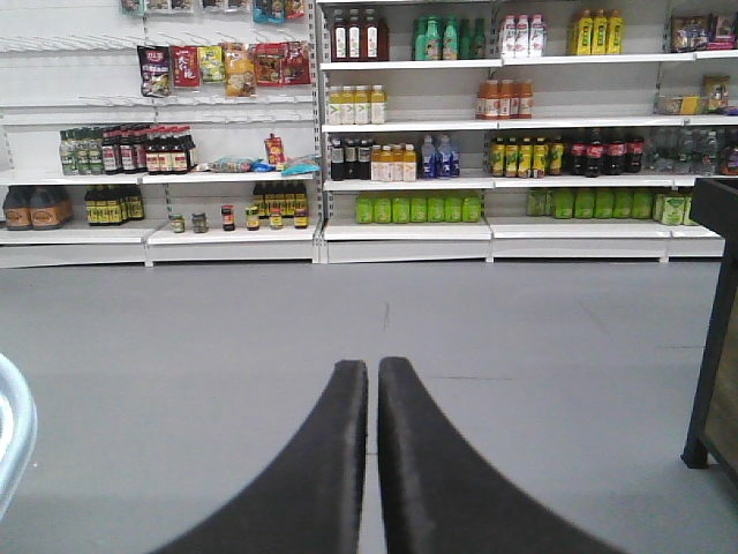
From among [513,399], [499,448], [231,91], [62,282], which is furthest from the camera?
[231,91]

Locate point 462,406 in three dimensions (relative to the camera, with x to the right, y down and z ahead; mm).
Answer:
(304, 462, 1778)

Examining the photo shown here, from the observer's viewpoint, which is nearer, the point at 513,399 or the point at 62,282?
the point at 513,399

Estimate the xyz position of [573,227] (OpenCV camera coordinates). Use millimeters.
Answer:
(1103, -163, 3027)

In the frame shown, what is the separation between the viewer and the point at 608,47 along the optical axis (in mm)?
2816

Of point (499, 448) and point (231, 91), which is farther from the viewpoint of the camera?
point (231, 91)

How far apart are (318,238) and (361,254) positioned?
0.241 metres

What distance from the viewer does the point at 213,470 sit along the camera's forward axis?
5.031ft

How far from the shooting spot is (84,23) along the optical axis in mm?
3081

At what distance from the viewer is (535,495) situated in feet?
4.636

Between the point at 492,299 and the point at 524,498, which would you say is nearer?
the point at 524,498

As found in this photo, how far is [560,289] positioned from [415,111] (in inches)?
48.69

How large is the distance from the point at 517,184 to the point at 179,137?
1.767 m

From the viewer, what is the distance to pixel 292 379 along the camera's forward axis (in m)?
1.957

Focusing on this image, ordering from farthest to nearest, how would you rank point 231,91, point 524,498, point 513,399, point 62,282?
point 231,91 > point 62,282 > point 513,399 > point 524,498

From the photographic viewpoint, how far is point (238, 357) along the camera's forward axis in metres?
2.117

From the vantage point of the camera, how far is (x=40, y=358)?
7.077ft

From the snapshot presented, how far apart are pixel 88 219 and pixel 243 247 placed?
952 millimetres

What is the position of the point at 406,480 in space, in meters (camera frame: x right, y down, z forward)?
(0.005, 0.029, 0.075)

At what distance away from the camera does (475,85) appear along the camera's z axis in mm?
3072

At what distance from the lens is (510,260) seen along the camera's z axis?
3.019 meters

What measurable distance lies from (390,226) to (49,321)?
1.683 meters

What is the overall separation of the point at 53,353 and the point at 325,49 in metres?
1.939
